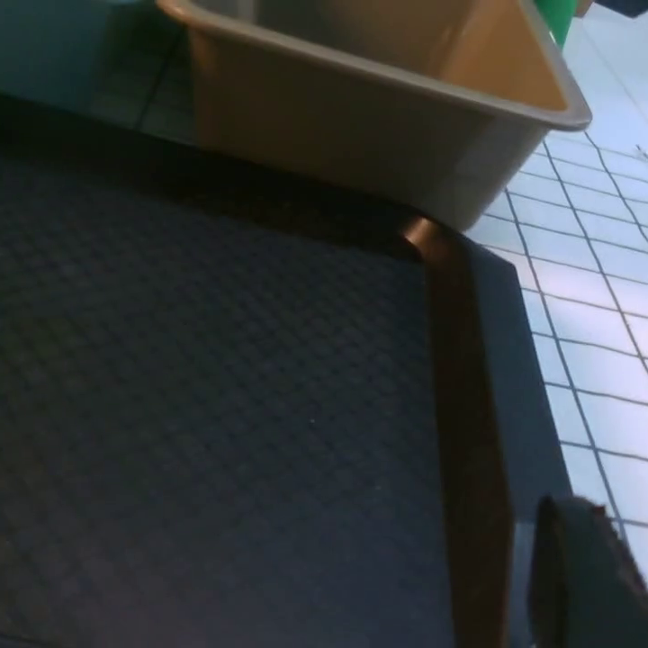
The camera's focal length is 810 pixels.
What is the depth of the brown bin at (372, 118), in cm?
38.8
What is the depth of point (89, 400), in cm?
28.2
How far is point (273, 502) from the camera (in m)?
0.267
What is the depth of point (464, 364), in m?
0.324
